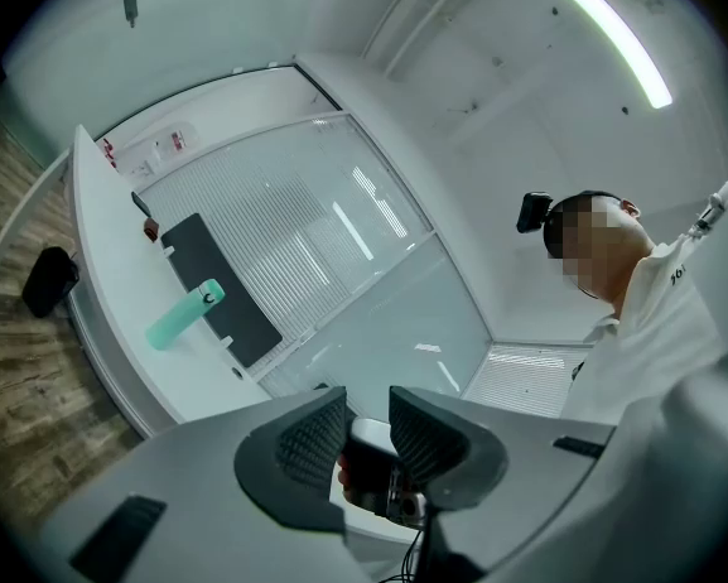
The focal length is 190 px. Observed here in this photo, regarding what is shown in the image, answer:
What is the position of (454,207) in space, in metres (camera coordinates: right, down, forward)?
(0.868, -0.815, 1.647)

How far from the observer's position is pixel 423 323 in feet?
4.356

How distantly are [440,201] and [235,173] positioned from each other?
161.1cm

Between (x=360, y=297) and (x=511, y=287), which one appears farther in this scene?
(x=511, y=287)

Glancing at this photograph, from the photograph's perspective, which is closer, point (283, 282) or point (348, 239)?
point (283, 282)

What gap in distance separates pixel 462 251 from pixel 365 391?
1.428m

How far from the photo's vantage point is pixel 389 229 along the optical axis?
131.2 centimetres

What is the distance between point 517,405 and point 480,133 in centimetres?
270.7

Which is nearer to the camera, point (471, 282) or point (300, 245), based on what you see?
point (300, 245)

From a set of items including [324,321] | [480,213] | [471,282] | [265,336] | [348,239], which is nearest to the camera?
[265,336]

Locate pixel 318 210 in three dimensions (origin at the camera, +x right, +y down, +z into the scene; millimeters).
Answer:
(-279, -500, 1109)

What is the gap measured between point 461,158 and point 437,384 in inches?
95.85

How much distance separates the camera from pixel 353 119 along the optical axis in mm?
1304

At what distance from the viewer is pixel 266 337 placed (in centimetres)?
87.5

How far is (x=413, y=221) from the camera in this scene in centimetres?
142.0

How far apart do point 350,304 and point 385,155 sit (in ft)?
4.035

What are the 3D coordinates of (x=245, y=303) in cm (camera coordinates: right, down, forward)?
(-58.0, 5.6, 85.1)

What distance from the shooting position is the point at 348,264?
45.12 inches

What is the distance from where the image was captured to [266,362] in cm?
87.2

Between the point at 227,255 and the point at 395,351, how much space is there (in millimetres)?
1131

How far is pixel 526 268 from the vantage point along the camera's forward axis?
82.85 inches

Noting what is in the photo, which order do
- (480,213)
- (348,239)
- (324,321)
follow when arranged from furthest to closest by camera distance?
(480,213)
(348,239)
(324,321)

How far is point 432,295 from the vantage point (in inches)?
54.97
